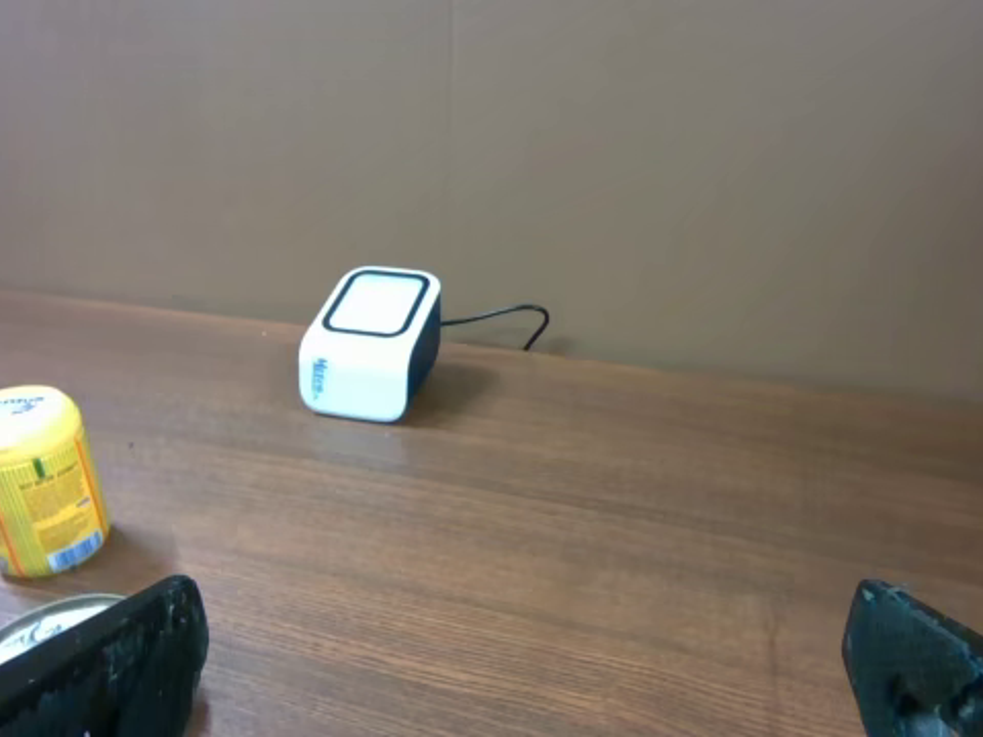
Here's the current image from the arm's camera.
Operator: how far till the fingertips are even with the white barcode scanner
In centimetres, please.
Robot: 39.9
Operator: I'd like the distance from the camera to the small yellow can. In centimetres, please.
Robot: 32.3
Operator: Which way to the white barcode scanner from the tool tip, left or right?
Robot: left
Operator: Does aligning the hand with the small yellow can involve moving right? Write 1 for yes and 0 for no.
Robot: 0
